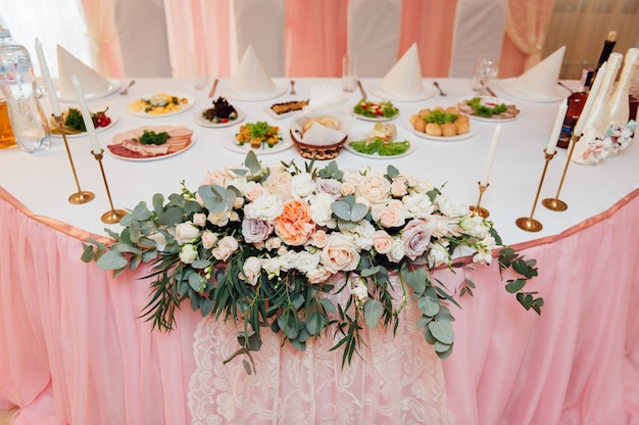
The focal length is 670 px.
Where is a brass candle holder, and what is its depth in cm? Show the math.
Pixel: (80, 193)
Endpoints: (57, 115), (83, 202)
Size in the image = √((83 - 57)² + (202 - 115)²) = 91 px
Physical size ≈ 24.8 cm
Distance from the camera = focal length · physical size / size in the image = 670 · 24.8 / 91 = 182.6 cm
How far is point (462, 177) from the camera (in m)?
1.964
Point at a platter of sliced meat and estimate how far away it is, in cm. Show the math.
Pixel: (151, 142)
Endpoints: (107, 148), (194, 137)
Size in the image = √((194 - 107)² + (148 - 137)²) = 88 px
Physical size ≈ 27.2 cm
Distance from the camera = focal length · physical size / size in the image = 670 · 27.2 / 88 = 207.1 cm
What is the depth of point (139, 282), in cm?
171.1
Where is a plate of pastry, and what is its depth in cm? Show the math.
Pixel: (440, 124)
Endpoints: (404, 122), (476, 129)
Size in the image = √((476 - 404)² + (129 - 122)²) = 72 px
Physical size ≈ 23.6 cm
Distance from the camera = focal length · physical size / size in the image = 670 · 23.6 / 72 = 219.6 cm
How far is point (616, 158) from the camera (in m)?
2.075
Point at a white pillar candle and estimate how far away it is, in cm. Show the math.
Pixel: (87, 116)
Endpoints: (74, 76), (98, 152)
Size in the image = √((98 - 74)² + (152 - 76)²) = 80 px
Physical size ≈ 20.1 cm
Distance from the camera = focal length · physical size / size in the image = 670 · 20.1 / 80 = 168.3 cm
